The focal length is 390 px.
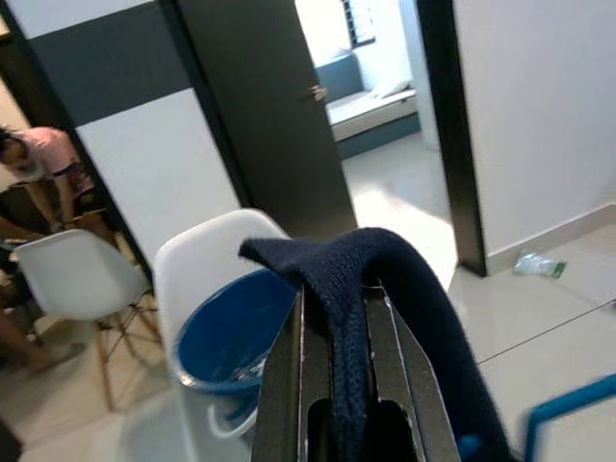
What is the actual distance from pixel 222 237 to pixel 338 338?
2.587ft

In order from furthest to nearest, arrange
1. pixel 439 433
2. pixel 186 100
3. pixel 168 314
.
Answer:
pixel 186 100 > pixel 168 314 > pixel 439 433

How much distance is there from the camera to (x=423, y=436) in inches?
2.44

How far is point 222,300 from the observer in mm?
759

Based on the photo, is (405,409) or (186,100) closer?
(405,409)

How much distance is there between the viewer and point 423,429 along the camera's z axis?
6.2 centimetres

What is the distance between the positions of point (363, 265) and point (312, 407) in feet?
0.114

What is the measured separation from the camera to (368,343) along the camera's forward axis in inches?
2.90

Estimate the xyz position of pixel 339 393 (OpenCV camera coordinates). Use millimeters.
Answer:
(5, 28, 66)

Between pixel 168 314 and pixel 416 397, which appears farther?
pixel 168 314

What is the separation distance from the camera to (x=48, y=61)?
3.006ft

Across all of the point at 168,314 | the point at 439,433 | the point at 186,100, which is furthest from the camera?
the point at 186,100

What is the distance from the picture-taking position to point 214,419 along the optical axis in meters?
0.602

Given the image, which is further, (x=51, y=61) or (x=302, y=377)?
(x=51, y=61)

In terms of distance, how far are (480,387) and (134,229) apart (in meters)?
1.099

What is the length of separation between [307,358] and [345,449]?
0.016 meters

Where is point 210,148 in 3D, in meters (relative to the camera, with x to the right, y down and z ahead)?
(-0.271, -0.222, 1.067)

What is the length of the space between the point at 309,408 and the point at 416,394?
19 millimetres

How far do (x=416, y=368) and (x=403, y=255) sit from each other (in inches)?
1.48

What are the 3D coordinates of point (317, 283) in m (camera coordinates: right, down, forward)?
(0.002, 0.011, 0.079)

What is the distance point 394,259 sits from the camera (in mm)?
100

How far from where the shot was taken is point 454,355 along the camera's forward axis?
0.363ft

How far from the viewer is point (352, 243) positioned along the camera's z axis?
0.092m
